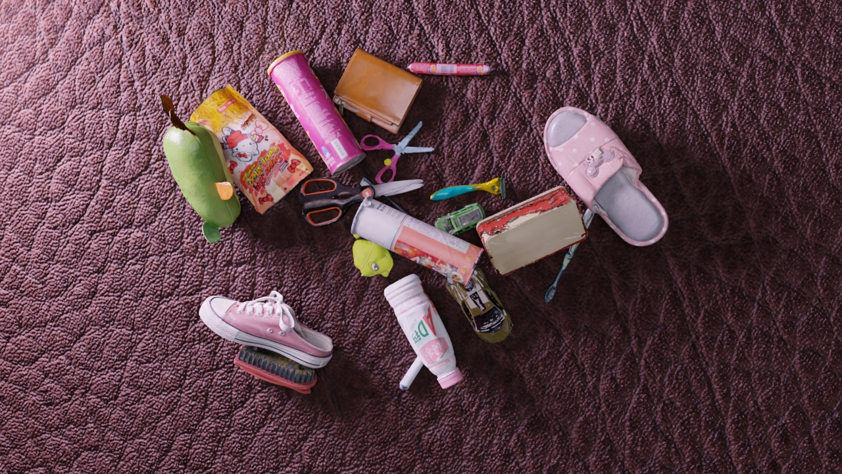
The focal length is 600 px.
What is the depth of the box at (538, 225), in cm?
100.8
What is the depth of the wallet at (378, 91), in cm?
105.1
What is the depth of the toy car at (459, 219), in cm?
105.1
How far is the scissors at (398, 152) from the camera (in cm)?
106.4
